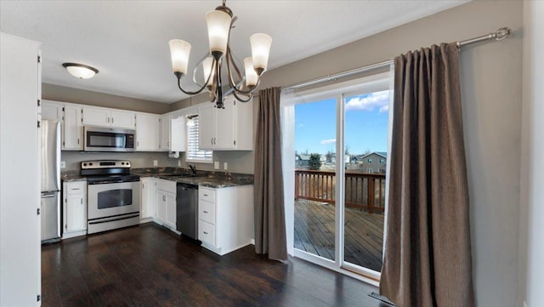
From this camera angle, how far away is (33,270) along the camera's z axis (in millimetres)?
1920

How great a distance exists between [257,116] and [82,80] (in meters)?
3.11

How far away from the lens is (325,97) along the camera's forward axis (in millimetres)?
2816

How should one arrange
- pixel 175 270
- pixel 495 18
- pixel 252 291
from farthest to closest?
pixel 175 270 → pixel 252 291 → pixel 495 18

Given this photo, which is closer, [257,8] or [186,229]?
[257,8]

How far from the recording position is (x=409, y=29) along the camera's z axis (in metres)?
2.10

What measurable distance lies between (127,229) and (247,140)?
2.78 meters

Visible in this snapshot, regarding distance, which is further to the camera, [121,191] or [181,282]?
[121,191]

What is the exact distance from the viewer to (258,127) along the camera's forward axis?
316 centimetres

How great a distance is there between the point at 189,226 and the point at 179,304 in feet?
4.80

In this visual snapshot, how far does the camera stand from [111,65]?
322cm

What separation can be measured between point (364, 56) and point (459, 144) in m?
1.22

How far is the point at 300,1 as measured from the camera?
1857mm

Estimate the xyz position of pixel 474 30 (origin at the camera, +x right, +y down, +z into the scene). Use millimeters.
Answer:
(1551, -943, 1787)

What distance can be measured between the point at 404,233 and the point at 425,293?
17.6 inches

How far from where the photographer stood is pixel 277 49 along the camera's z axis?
107 inches

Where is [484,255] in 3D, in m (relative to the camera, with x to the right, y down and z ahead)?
(1.59, 0.76, 1.74)

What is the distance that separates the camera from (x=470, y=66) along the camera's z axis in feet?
5.90

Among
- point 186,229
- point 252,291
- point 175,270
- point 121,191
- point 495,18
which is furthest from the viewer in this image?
point 121,191

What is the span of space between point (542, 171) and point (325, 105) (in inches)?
74.9

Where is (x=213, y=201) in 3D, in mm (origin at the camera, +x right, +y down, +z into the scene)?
(-768, 639, 3080)

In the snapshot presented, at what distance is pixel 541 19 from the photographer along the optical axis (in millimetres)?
1258
